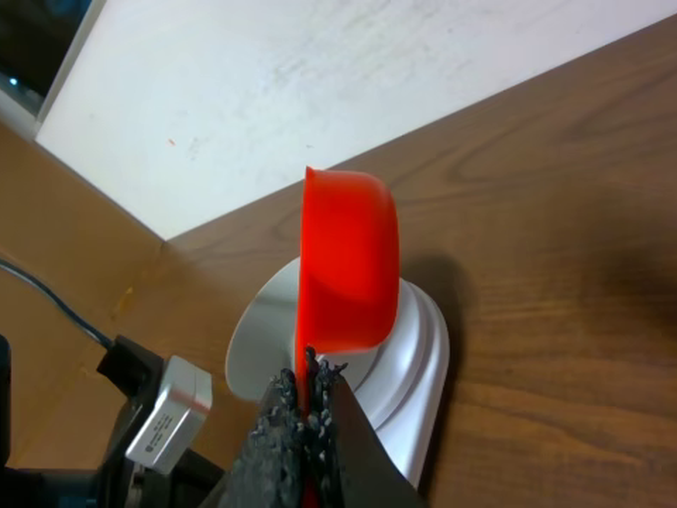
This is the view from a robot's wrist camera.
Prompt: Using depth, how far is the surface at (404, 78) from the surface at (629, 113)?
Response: approx 22 centimeters

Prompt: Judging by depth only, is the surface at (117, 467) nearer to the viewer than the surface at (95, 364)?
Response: Yes.

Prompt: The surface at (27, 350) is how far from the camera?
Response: 82 centimeters from the camera.

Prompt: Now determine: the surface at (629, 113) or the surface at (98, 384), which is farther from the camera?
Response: That would be the surface at (98, 384).

